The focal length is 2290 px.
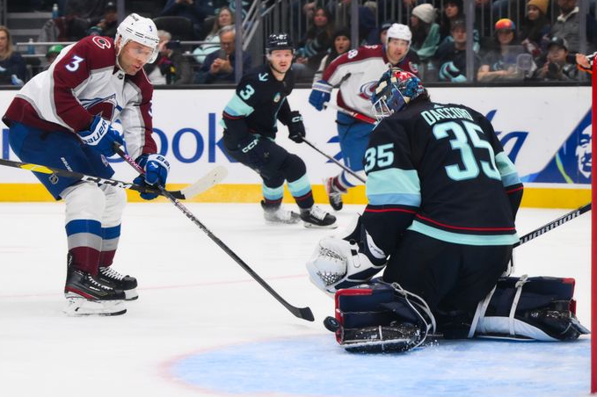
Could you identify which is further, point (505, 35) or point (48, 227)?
point (505, 35)

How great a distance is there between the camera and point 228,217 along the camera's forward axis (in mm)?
14649

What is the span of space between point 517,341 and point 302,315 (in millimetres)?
930

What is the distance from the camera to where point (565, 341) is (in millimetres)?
6588

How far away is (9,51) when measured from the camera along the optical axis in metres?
17.2

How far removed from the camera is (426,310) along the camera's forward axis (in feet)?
20.9

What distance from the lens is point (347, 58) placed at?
14363 mm

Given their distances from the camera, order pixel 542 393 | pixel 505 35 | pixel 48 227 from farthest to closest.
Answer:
pixel 505 35 > pixel 48 227 > pixel 542 393

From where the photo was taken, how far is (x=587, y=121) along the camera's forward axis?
14.9 meters

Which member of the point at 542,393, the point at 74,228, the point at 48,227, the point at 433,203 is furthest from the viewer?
the point at 48,227

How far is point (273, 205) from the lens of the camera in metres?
13.9

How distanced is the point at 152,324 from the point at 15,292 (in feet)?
4.91

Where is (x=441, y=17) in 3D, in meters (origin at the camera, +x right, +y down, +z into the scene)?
(1.04, -1.31, 16.54)

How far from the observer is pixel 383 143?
247 inches

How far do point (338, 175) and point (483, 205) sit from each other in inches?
335

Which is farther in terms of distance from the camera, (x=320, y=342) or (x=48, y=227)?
(x=48, y=227)

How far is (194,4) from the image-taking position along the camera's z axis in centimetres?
1784

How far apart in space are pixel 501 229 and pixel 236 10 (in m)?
10.4

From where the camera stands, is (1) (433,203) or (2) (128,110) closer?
(1) (433,203)

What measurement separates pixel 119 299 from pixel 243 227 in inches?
223

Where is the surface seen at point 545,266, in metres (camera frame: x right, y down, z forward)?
(1.09, 0.30, 10.05)

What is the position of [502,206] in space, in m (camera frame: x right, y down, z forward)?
(0.57, 0.02, 6.41)

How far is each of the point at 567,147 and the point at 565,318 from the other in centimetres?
858
